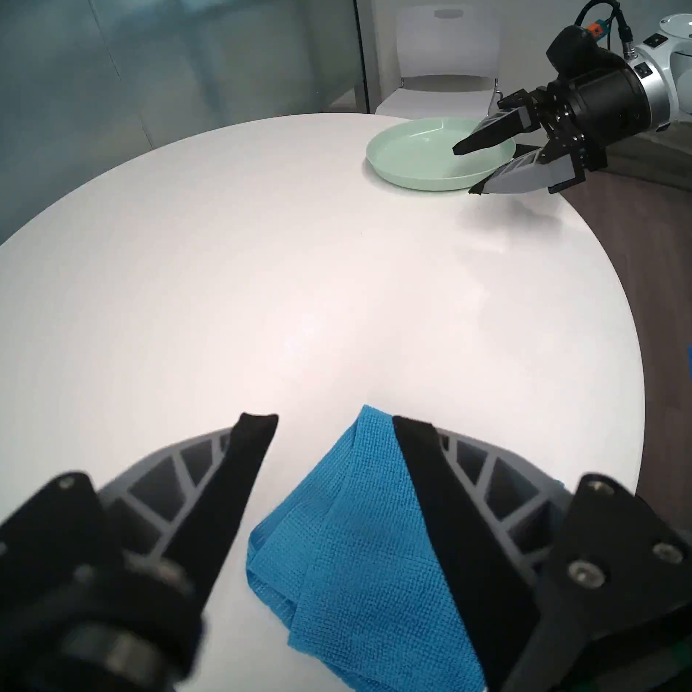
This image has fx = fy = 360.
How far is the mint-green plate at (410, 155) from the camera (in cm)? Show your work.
Physical size ≈ 18.1 cm
Edges: (366, 154), (513, 154)
Apparent size = 513 - 366 = 147 px
Distance from the camera = focal length * physical size / apparent size = 360 * 18.1 / 147 = 44.3 cm
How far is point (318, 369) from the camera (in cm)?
26.5
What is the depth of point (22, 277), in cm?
44.4
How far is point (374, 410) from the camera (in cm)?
22.7
